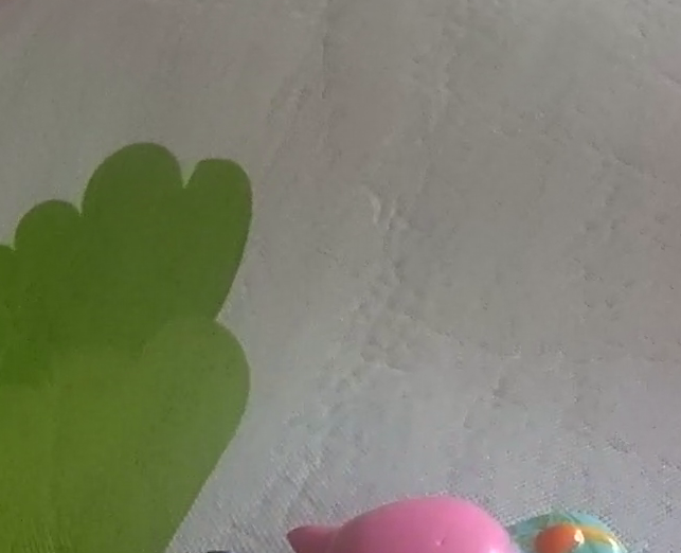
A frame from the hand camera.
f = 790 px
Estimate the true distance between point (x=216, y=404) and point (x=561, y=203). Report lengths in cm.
13 cm
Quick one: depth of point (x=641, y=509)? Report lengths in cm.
18 cm
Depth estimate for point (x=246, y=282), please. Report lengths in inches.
10 in
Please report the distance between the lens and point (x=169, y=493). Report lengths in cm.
19 cm
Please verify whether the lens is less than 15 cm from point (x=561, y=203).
no
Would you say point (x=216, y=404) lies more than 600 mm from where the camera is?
no
